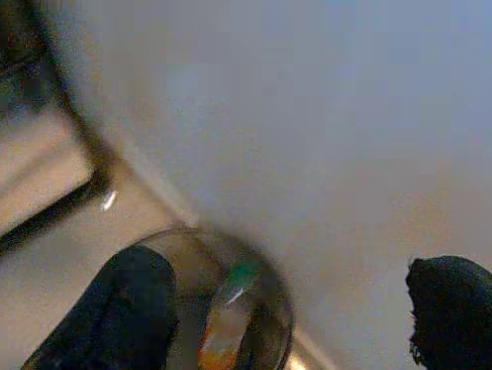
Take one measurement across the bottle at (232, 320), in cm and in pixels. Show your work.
True size ≈ 6.2 cm
Edge pixels: (208, 314), (248, 325)
Size in the image = √((248 − 208)² + (325 − 314)²) = 41 px
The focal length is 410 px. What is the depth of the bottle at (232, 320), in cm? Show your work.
Depth = focal length × true size ÷ size in the image = 410 × 6.2 ÷ 41 = 62.0 cm
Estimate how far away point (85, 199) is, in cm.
83.1
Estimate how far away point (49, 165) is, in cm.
84.1
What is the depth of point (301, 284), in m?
0.520
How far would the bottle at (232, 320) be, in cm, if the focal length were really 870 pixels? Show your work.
Depth = focal length × true size ÷ size in the image = 870 × 6.2 ÷ 41 = 131.6 cm
